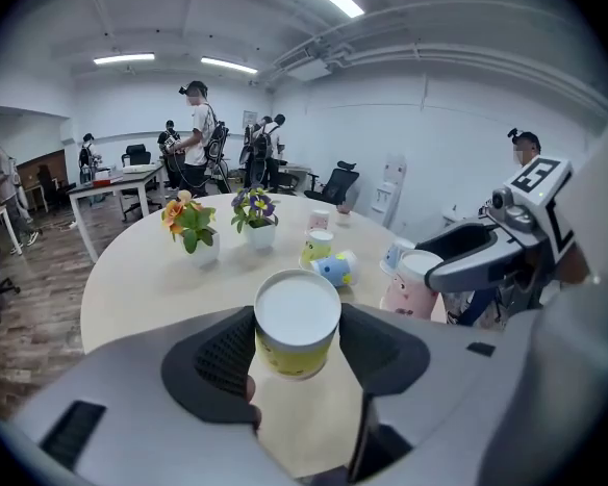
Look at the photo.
Which would the camera see as farther away: the upside-down yellow paper cup at pixel x=296, y=327 or the point at x=182, y=106? -> The point at x=182, y=106
quick q: the point at x=168, y=283 farther from cam than the point at x=376, y=93? Yes or no? -> No
What's the distance from my viewpoint to the point at x=318, y=348? -> Roughly 0.08 m
Depth ordering question: the point at x=385, y=183 in front of the point at x=352, y=160 relative to the camera? Yes or no? -> Yes
